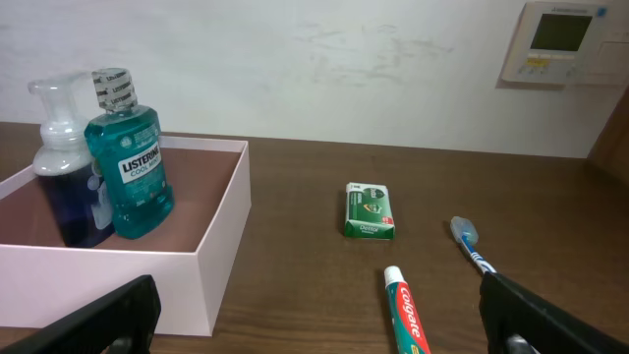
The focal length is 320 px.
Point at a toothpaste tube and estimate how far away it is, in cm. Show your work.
Pixel: (407, 325)
Edges: (391, 315), (415, 308)
Span in pixels = √((415 - 391)² + (315 - 308)²) = 25 px
Real span ≈ 2.1 cm
Depth = focal length × real span / span in pixels = 320 × 2.1 / 25 = 26.9 cm
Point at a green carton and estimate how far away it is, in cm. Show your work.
Pixel: (370, 224)
Edges: (346, 210), (390, 212)
Span in pixels = √((390 - 346)² + (212 - 210)²) = 44 px
Real span ≈ 5.3 cm
Depth = focal length × real span / span in pixels = 320 × 5.3 / 44 = 38.5 cm
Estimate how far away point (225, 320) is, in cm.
27.1
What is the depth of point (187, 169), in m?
0.395
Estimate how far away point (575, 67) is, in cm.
56.1
